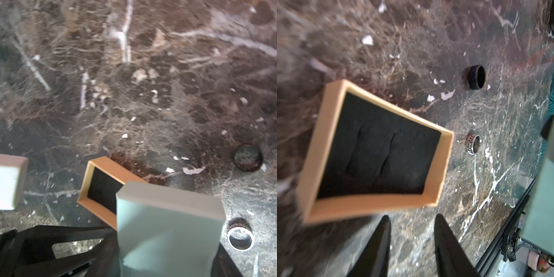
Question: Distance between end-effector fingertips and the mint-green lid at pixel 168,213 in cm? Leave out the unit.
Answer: 2.9

